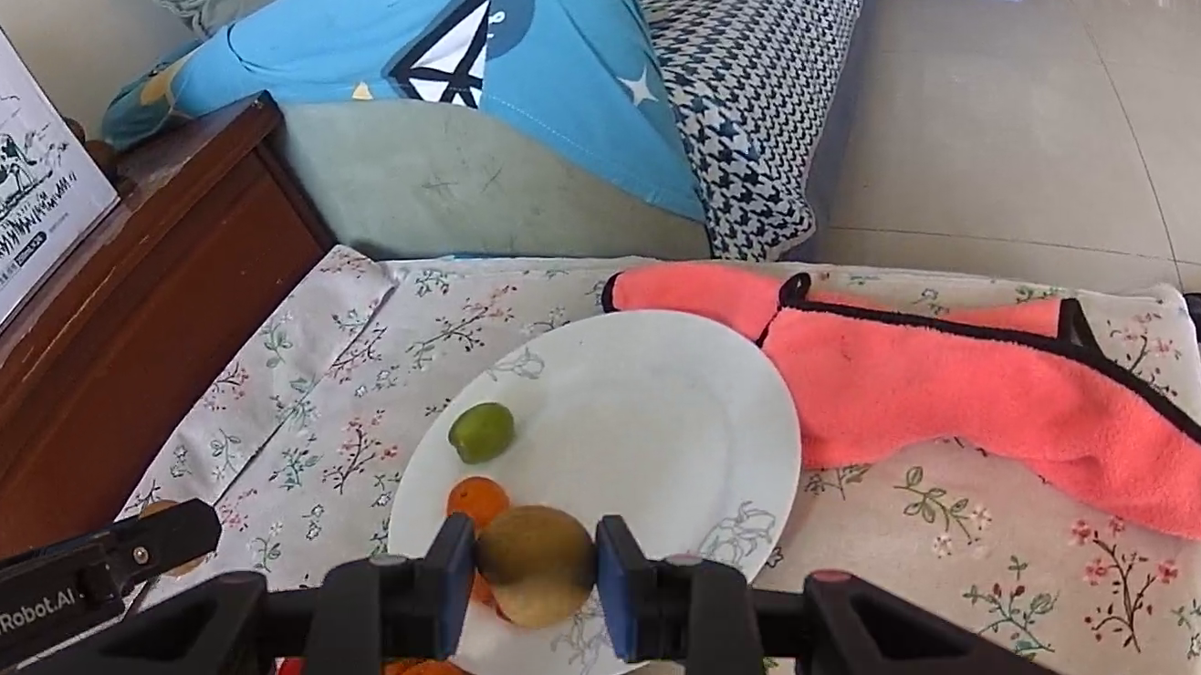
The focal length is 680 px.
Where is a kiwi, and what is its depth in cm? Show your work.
Pixel: (537, 554)
Edges: (491, 587), (590, 537)
Apparent size = √((590 - 491)² + (587 - 537)²) = 111 px
True size ≈ 2.2 cm
Depth = focal length · true size / apparent size = 680 · 2.2 / 111 = 13.5 cm
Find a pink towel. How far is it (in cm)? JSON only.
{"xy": [1019, 380], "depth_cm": 21.4}
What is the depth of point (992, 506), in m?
0.231
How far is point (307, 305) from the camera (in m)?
0.510
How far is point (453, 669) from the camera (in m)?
0.263
